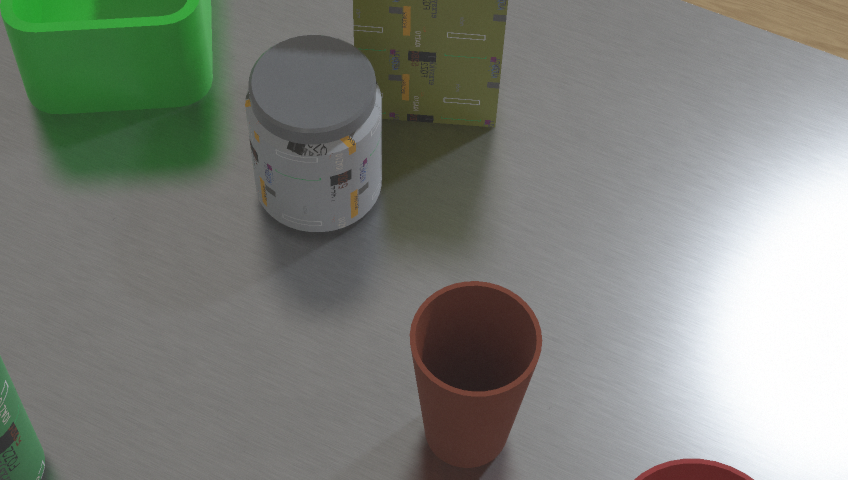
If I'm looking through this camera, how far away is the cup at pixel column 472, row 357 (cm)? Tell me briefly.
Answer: Maybe 85.7 centimeters.
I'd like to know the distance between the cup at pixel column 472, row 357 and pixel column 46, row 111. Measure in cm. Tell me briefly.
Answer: Looks like 36.1 centimeters.
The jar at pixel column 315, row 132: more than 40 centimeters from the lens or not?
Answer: Yes.
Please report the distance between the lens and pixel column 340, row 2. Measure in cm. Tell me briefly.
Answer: Its depth is about 106.8 centimeters.
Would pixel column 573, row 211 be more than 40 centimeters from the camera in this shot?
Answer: Yes.
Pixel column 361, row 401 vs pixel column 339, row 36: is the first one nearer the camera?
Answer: Yes.
